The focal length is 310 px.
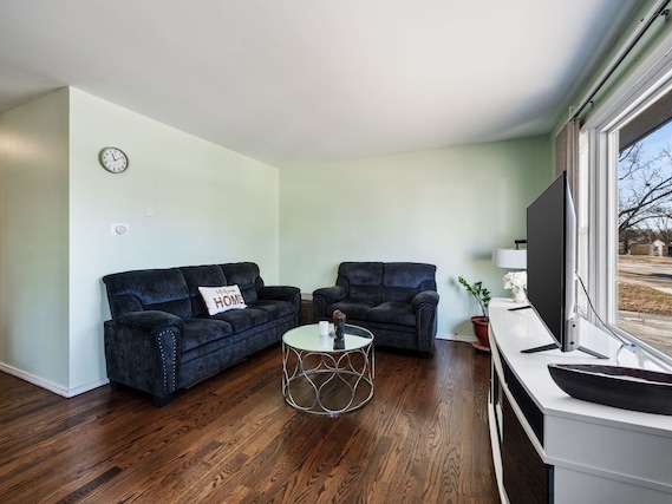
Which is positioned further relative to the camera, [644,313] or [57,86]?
[57,86]

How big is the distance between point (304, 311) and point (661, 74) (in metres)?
3.65

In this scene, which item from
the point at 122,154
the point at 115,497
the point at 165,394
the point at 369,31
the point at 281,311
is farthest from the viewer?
the point at 281,311

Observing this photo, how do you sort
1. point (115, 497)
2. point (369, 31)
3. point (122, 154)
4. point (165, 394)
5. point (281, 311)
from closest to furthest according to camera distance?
point (115, 497), point (369, 31), point (165, 394), point (122, 154), point (281, 311)

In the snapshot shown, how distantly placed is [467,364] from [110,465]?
286 cm

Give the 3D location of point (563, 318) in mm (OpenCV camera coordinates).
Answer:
(909, 263, 1221)

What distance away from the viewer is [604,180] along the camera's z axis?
6.85 feet

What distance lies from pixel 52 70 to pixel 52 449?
246 cm

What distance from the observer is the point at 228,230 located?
4007 millimetres

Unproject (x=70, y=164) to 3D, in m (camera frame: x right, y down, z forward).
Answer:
(-2.07, -0.68, 2.45)

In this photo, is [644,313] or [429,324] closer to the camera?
[644,313]

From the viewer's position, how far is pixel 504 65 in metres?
2.07

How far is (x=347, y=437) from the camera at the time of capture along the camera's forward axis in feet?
6.19

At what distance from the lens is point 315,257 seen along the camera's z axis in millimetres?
4669

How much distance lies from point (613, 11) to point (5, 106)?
4534 mm

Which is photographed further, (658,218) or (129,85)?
(129,85)

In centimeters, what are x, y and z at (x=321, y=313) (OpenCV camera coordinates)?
(-16, 73, 368)

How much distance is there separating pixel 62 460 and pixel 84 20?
240 centimetres

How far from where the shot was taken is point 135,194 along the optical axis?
293 cm

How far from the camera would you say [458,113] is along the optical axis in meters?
2.84

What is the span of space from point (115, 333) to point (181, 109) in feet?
6.55

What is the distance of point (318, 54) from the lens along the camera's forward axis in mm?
1970

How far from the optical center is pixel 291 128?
3234mm
